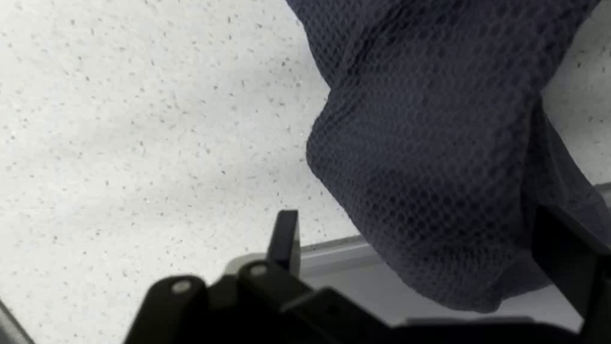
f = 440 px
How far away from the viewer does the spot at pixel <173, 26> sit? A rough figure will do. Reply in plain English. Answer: Roughly 0.25 meters.
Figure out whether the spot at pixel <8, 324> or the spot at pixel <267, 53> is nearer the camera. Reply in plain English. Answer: That would be the spot at pixel <267, 53>.
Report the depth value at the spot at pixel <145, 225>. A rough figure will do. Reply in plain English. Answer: It's about 0.31 meters away.
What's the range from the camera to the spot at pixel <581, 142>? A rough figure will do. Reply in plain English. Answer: That's 0.25 meters.
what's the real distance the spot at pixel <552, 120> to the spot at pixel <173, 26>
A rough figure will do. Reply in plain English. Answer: Just about 0.22 meters.
